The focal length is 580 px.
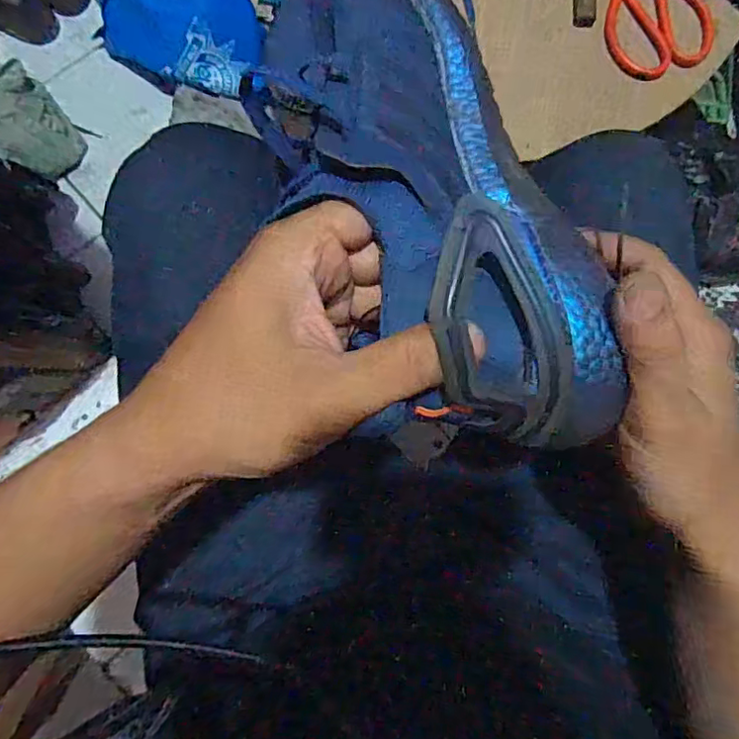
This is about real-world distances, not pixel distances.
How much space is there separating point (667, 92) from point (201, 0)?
24.39 inches

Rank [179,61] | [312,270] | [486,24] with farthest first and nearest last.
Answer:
[179,61] → [486,24] → [312,270]

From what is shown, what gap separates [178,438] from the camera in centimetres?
20.5

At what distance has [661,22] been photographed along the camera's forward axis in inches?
19.62

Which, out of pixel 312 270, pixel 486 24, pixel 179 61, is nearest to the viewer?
pixel 312 270

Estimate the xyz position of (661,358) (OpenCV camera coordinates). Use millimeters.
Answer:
(107, -4, 198)

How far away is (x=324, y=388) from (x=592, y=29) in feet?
1.69

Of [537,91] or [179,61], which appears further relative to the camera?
[179,61]

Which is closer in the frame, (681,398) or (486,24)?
(681,398)

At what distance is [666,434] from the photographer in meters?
0.21

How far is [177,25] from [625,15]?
603mm

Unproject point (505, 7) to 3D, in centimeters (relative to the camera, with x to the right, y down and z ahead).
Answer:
(13.3, -35.7, 51.9)

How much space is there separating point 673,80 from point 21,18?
0.94 m

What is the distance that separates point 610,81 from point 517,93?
92mm

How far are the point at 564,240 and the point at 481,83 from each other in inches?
3.81

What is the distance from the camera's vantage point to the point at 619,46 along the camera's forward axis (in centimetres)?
50.5

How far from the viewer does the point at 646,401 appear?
0.695 feet

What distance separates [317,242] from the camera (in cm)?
20.8

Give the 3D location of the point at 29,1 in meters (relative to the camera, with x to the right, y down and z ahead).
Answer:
(-0.509, -0.562, 0.890)

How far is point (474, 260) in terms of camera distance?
0.20m

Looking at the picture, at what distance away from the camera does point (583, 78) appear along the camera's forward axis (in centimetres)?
51.4

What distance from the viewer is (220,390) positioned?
0.20m
